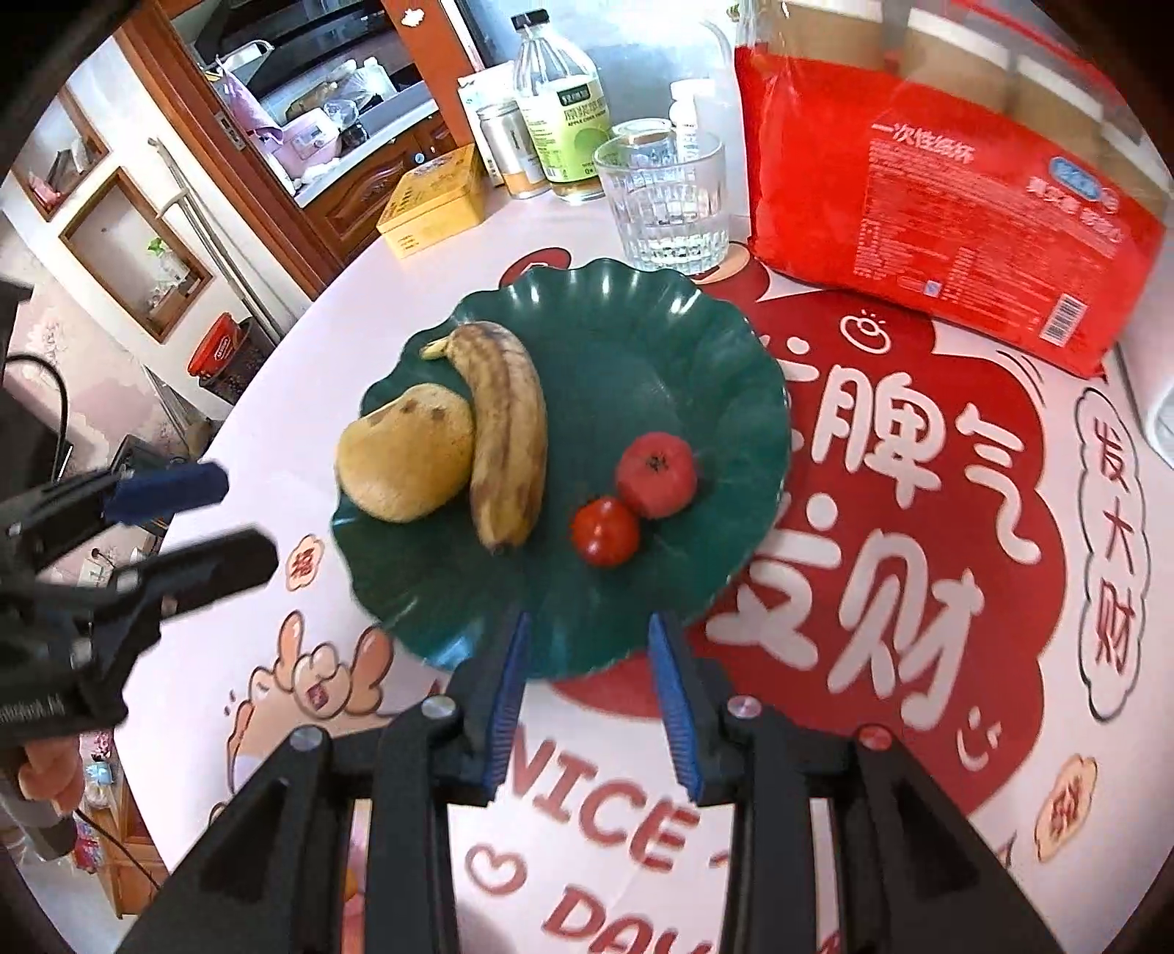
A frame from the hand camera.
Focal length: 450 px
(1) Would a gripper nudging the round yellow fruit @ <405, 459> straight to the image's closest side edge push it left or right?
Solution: left
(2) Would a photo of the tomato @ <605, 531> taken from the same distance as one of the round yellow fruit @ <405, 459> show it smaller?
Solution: yes
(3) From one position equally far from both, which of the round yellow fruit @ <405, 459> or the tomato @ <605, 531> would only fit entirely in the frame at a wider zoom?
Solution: the round yellow fruit
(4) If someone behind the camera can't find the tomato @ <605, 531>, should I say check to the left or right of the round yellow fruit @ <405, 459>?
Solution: right
